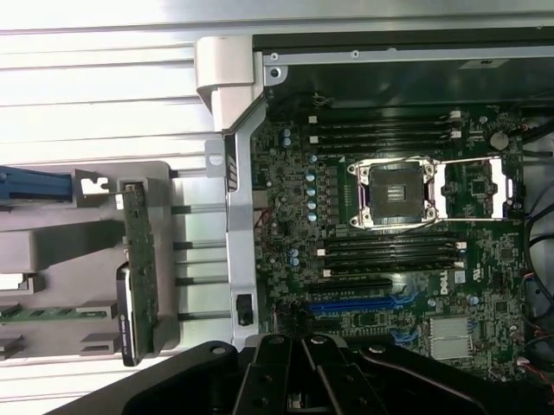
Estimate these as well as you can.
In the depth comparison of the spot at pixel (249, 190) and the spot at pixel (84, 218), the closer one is the spot at pixel (249, 190).
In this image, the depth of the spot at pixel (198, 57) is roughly 0.211 metres.
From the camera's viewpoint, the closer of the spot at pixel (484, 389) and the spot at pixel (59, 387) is the spot at pixel (484, 389).
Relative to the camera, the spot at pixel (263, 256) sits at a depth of 0.361 metres.
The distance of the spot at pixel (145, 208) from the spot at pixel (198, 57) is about 0.176 metres.
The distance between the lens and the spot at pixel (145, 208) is 0.336 metres.
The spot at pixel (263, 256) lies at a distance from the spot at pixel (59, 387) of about 0.277 metres.
